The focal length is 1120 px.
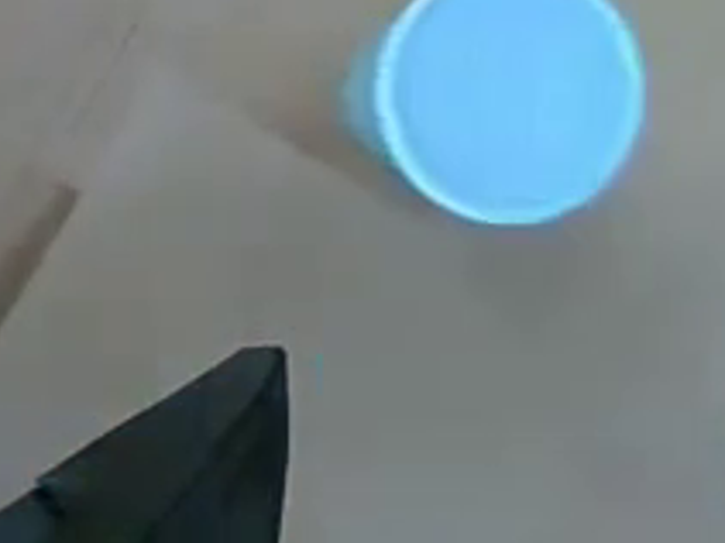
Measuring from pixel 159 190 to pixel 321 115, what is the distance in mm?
29

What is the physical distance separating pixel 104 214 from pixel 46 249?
1.1 centimetres

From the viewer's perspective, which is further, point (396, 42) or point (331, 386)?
point (331, 386)

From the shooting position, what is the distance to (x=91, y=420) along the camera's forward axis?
0.186 m

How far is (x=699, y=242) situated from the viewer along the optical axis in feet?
0.635

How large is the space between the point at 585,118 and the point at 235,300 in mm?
81

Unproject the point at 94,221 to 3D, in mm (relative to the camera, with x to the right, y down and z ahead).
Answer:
(-42, -8, 181)

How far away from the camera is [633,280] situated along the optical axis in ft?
0.634

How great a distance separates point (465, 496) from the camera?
0.196 m

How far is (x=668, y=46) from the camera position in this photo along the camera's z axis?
187 millimetres

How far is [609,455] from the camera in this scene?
0.198 metres

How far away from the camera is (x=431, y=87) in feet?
0.407

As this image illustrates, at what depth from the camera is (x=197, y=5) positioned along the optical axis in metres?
0.177

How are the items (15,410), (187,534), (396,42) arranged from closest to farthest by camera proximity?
(187,534), (396,42), (15,410)

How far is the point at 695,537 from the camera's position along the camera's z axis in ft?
0.664

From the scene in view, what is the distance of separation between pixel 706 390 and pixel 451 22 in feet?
0.344

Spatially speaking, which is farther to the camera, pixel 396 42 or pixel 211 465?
pixel 396 42

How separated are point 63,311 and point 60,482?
0.109 metres

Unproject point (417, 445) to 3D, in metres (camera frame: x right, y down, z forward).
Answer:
(0.010, 0.030, 0.193)

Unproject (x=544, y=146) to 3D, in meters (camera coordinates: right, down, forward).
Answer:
(0.021, -0.014, 0.125)

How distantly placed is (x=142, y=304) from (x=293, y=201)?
0.097ft

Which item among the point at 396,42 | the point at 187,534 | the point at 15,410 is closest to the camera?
the point at 187,534

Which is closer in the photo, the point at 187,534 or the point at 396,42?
the point at 187,534
